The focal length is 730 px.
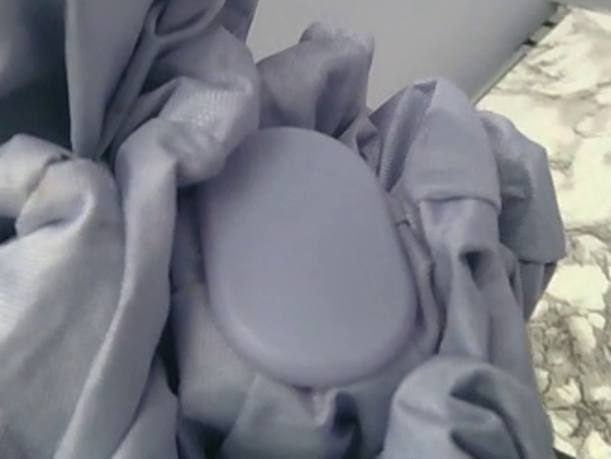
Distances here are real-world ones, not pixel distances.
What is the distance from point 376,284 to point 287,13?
699 millimetres

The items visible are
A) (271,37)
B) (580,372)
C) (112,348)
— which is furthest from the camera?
(271,37)

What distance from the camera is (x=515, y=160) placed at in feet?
0.313

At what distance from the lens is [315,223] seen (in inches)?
3.18

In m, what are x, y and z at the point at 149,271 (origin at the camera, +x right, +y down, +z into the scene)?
(-0.015, 0.004, 0.070)

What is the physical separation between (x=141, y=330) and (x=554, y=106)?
71.9cm

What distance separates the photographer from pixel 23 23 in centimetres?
7.2

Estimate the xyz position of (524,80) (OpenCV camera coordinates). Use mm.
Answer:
(233, -158, 777)

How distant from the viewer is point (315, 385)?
72mm

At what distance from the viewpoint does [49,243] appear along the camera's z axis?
0.223ft

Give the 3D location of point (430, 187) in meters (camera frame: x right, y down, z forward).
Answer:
(0.015, -0.005, 0.086)

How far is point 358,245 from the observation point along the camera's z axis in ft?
0.263

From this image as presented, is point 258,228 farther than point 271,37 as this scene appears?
No

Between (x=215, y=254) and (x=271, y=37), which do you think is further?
(x=271, y=37)

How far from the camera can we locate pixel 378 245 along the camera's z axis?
0.081 metres

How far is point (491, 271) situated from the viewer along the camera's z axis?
83 mm

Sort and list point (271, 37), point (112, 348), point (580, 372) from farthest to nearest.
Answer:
point (271, 37)
point (580, 372)
point (112, 348)

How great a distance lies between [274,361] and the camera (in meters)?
0.071

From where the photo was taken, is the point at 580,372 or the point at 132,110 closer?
the point at 132,110

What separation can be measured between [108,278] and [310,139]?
30 mm

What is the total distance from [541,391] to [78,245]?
0.534 metres
